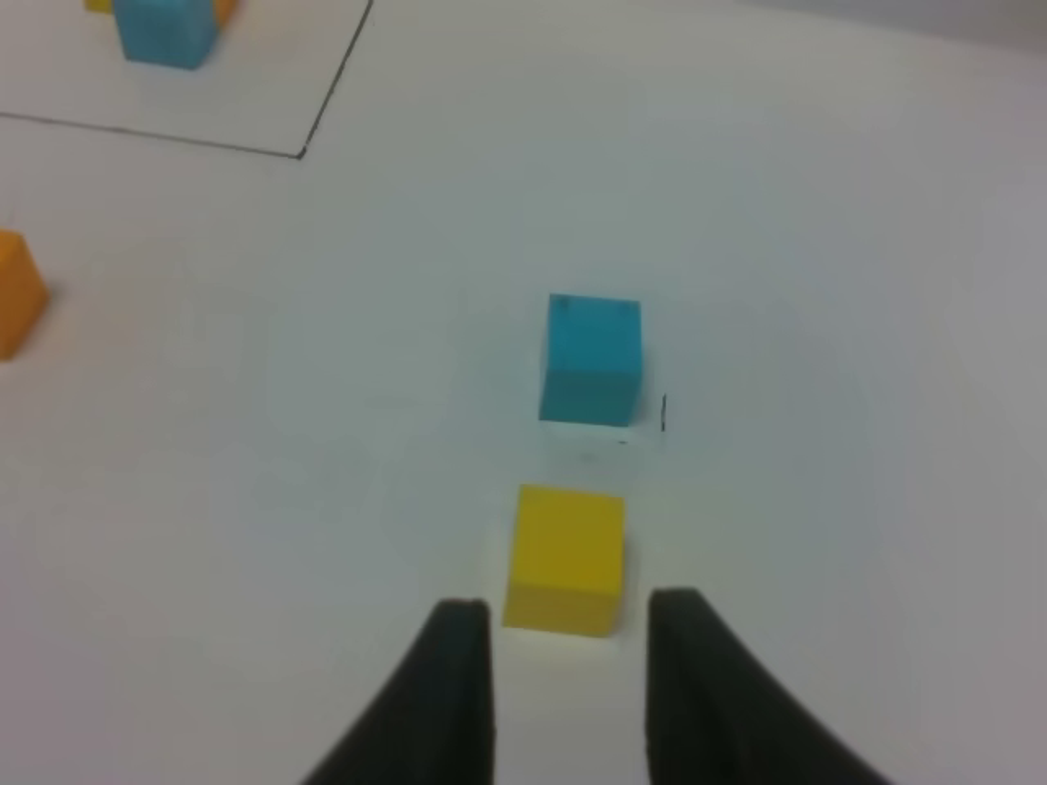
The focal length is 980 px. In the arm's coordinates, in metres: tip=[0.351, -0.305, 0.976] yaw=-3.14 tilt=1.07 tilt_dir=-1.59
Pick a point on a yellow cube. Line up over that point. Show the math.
Yellow cube: at (568, 548)
Where the gripper would land: below the picture
Gap right in the picture ~ 0.021 m
Gap up in the picture ~ 0.132 m
Picture right, in the arm's axes = (cos(yaw), sin(yaw)) = (cos(-3.14), sin(-3.14)) = (-1.000, -0.002)
Picture up, in the arm's axes = (-sin(yaw), cos(yaw)) = (0.002, -1.000)
Move = gap right * picture right + gap up * picture up = 0.021 * (-1.000, -0.002) + 0.132 * (0.002, -1.000) = (-0.021, -0.132) m
New position = tip + move = (0.351, -0.305) + (-0.021, -0.132) = (0.330, -0.437) m
Length of the move = sqrt((-0.021)**2 + (-0.132)**2) = 0.134 m
Lined up to begin with (within 0.02 m)? 0.134 >= 0.02, so no
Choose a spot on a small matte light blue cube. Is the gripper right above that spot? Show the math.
Small matte light blue cube: at (594, 350)
Where the gripper would land: below the picture
Gap right in the picture ~ 0.034 m
Gap up in the picture ~ 0.224 m
Picture right, in the arm's axes = (cos(yaw), sin(yaw)) = (cos(-3.14), sin(-3.14)) = (-1.000, -0.002)
Picture up, in the arm's axes = (-sin(yaw), cos(yaw)) = (0.002, -1.000)
Move = gap right * picture right + gap up * picture up = 0.034 * (-1.000, -0.002) + 0.224 * (0.002, -1.000) = (-0.034, -0.224) m
New position = tip + move = (0.351, -0.305) + (-0.034, -0.224) = (0.317, -0.529) m
Length of the move = sqrt((-0.034)**2 + (-0.224)**2) = 0.227 m
Lined up (within 0.02 m)? 0.227 >= 0.02, so no
